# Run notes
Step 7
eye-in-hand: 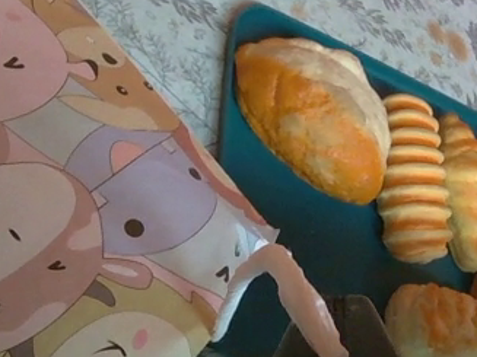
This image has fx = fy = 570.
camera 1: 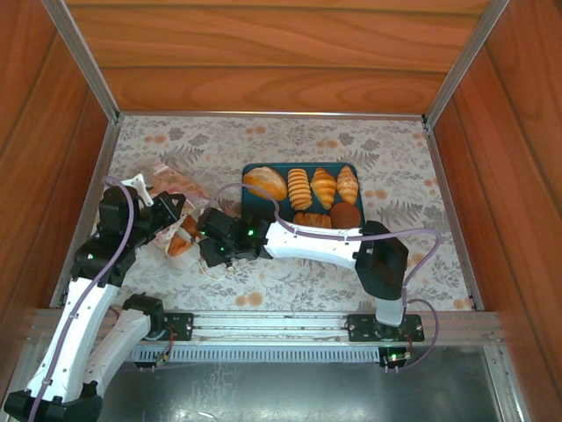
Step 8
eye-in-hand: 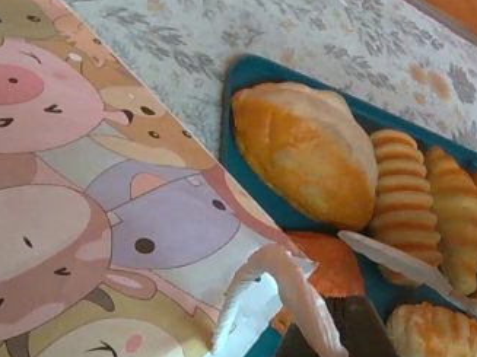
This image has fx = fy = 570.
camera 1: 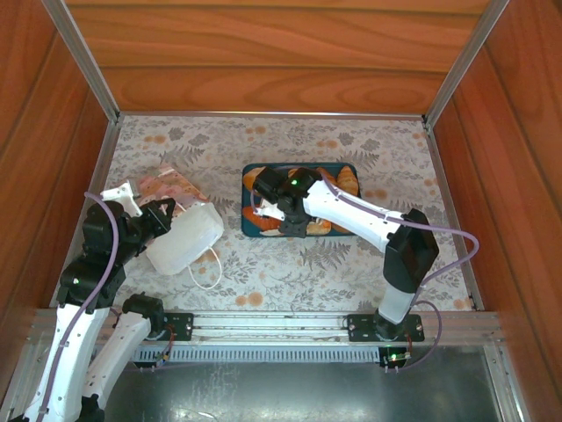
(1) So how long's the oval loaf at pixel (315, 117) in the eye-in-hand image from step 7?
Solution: The estimate for the length of the oval loaf at pixel (315, 117) in the eye-in-hand image from step 7 is 13.9 cm.
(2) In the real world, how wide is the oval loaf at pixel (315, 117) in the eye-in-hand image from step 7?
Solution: To fit around the oval loaf at pixel (315, 117) in the eye-in-hand image from step 7, the fingers should spread 9.4 cm.
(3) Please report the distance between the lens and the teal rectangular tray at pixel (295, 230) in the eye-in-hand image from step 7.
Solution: Relative to the camera, the teal rectangular tray at pixel (295, 230) in the eye-in-hand image from step 7 sits at a depth of 41.5 cm.
